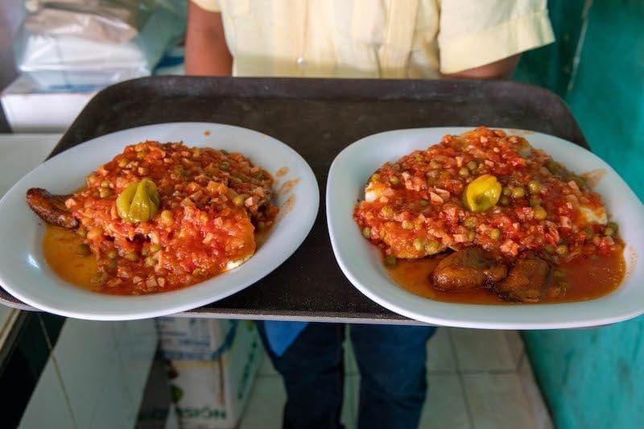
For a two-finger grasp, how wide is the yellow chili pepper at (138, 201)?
Looks like 1.5 in.
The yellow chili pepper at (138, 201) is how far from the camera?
It's about 28.3 in away.
